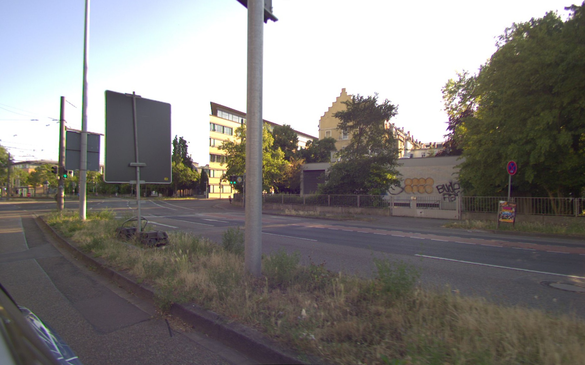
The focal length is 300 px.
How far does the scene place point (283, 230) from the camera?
40.6ft

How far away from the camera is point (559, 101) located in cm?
1675

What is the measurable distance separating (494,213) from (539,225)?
3273 millimetres

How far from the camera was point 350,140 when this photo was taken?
25.2 metres

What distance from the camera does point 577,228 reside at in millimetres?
12073

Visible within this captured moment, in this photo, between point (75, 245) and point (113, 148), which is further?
point (75, 245)

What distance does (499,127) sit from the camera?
1634 cm

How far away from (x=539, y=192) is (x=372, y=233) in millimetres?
13754

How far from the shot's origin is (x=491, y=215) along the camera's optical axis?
16.1 metres

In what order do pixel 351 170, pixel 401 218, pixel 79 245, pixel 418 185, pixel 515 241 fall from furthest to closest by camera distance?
1. pixel 418 185
2. pixel 351 170
3. pixel 401 218
4. pixel 515 241
5. pixel 79 245

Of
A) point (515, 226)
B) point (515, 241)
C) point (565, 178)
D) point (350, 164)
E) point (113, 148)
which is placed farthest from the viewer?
point (350, 164)

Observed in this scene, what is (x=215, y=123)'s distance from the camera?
2805 inches

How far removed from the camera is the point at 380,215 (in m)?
20.2

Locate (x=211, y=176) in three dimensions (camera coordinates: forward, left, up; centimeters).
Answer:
(7020, 1762, 113)

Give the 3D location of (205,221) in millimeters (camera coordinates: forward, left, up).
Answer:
(17552, 4784, -2243)

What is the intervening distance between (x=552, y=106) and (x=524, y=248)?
36.2ft

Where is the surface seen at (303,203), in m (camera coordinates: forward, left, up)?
(24.88, -1.30, -1.76)

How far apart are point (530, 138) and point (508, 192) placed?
665cm

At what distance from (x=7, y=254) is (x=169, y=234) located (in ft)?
14.0

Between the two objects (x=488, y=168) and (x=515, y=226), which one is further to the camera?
(x=488, y=168)

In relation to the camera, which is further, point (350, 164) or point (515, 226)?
point (350, 164)

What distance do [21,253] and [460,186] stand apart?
31.2 metres

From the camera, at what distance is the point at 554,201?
1534cm
